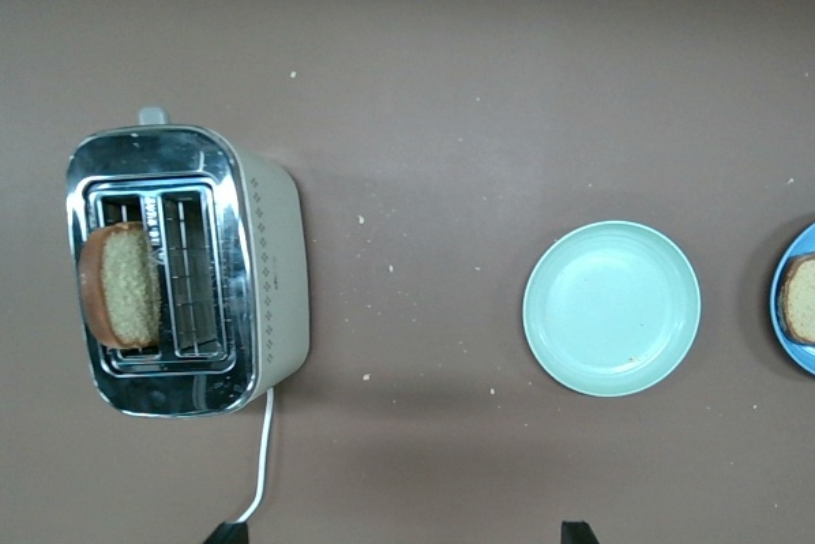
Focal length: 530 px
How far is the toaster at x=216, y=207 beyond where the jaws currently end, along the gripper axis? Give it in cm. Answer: approx. 28.5 cm
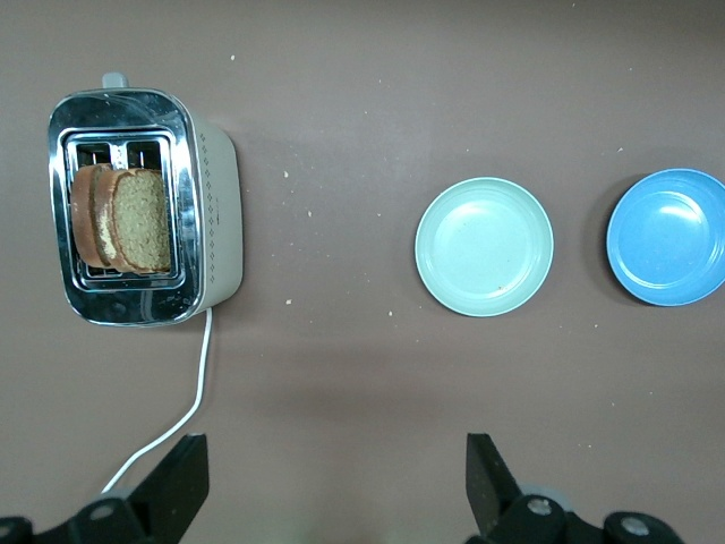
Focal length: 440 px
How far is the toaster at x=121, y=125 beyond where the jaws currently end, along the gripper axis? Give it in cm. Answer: approx. 30.0 cm
